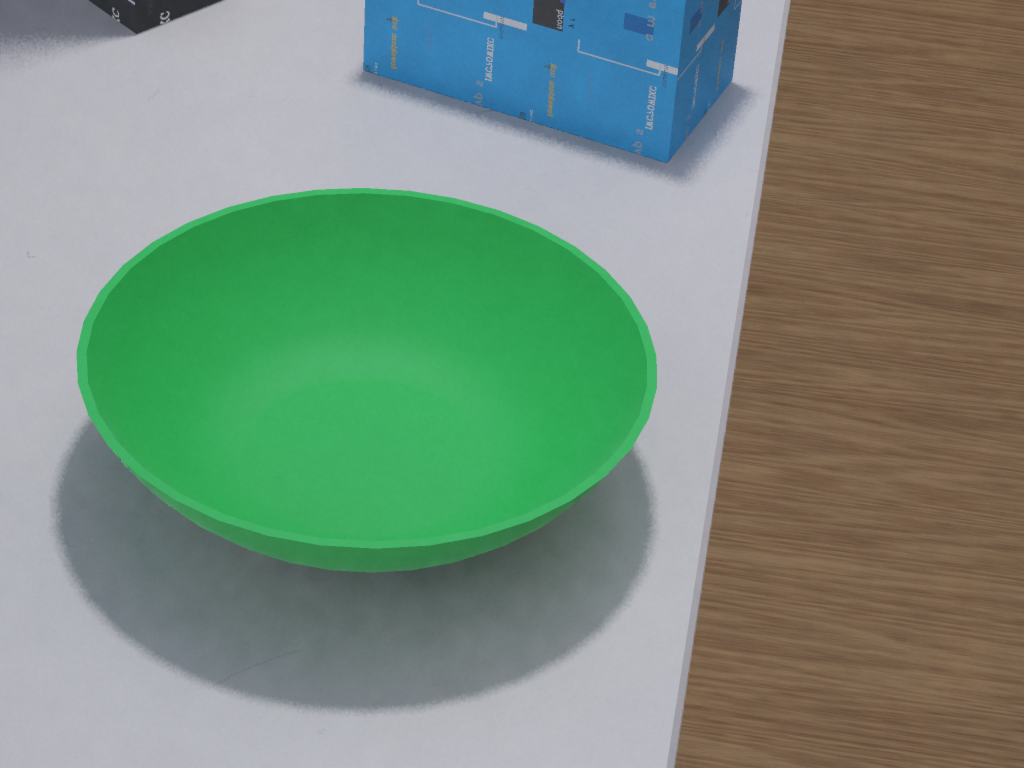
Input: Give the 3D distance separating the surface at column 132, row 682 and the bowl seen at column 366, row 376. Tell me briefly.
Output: Estimated: 15.0 cm.
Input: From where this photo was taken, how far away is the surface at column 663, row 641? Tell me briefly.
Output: Close to 82.2 cm.
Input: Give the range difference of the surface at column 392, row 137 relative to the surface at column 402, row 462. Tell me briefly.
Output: 14.6 cm more distance.
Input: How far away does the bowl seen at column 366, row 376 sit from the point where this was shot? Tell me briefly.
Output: 90.4 cm or so.
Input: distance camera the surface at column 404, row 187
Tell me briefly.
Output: About 99.4 cm from the camera.
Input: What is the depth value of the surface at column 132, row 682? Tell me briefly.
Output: About 79.7 cm from the camera.
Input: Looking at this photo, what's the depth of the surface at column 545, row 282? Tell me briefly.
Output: Its depth is about 90.0 cm.
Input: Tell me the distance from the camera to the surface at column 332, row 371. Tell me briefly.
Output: I'd estimate 90.4 cm.
